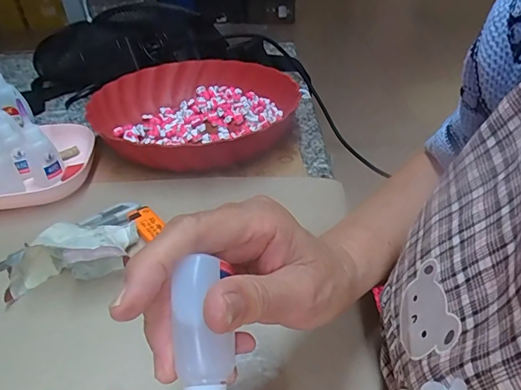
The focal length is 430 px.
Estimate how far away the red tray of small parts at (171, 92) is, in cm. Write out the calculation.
Edge pixels: (86, 119), (298, 107)
Physical span: about 25.5 cm
Span in pixels = sqrt((298 - 86)^2 + (119 - 107)^2) = 212 px
Depth = focal length * physical span / span in pixels = 430 * 25.5 / 212 = 51.7 cm
